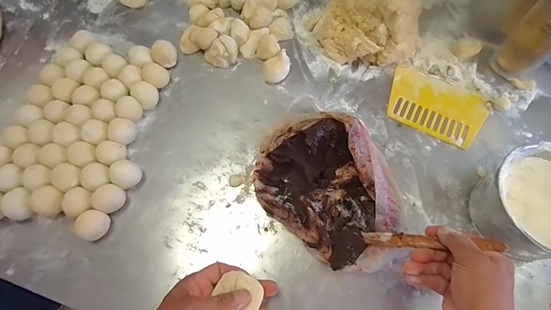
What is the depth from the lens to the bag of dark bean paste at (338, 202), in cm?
46.0
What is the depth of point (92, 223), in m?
0.447
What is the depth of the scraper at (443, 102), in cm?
55.4
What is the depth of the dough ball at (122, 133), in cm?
52.1
